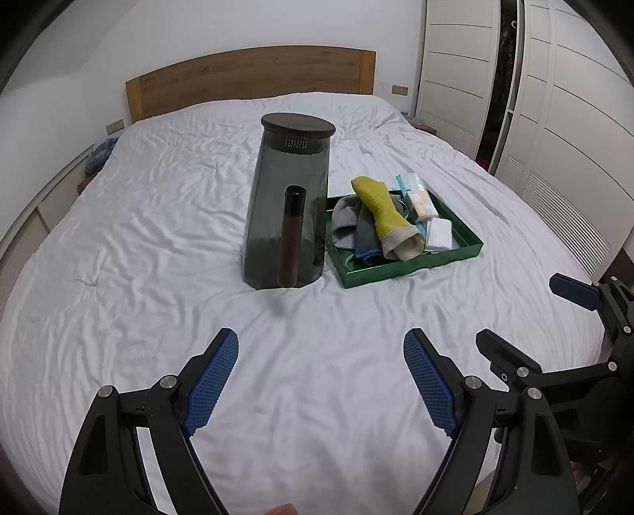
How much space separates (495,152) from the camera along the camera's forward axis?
50.19 inches

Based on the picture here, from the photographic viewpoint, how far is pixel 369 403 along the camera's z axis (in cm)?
22.9

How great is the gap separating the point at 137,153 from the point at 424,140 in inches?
53.32

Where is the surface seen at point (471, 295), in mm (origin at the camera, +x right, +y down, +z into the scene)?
(248, 43, 332)

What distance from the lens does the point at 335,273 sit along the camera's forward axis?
361 millimetres

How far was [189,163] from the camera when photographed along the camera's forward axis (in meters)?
0.716

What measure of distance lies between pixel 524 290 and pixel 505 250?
113 mm

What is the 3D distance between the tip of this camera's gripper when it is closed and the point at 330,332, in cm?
16.9

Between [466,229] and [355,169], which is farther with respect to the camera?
[355,169]

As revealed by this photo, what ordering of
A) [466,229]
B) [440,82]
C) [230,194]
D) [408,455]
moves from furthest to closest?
[440,82] > [230,194] > [466,229] > [408,455]

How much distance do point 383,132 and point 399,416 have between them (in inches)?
45.63

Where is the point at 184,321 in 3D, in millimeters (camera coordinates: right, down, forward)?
(-179, 72, 294)

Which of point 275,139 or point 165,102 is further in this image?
point 165,102

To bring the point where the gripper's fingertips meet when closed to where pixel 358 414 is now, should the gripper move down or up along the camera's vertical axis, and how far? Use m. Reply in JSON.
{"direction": "down", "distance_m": 0.118}

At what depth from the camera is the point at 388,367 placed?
25.9cm

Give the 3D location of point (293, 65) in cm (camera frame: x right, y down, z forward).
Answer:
(-15.5, -141.4, 125.9)

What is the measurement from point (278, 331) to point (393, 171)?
0.570m

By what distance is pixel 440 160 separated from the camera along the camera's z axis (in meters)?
0.752

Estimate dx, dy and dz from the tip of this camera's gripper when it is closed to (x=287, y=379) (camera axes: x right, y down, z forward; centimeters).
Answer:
(-3.1, 8.7, 11.8)

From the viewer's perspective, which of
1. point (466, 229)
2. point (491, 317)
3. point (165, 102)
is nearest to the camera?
point (491, 317)

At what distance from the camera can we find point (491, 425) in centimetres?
4.7

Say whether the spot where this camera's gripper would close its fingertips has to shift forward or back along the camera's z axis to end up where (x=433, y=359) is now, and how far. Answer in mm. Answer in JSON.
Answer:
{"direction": "back", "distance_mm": 47}

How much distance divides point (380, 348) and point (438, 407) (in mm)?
216

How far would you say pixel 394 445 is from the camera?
0.634ft

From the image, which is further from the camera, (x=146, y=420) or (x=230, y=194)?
(x=230, y=194)

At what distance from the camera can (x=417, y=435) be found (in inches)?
7.83

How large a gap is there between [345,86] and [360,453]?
203.3 centimetres
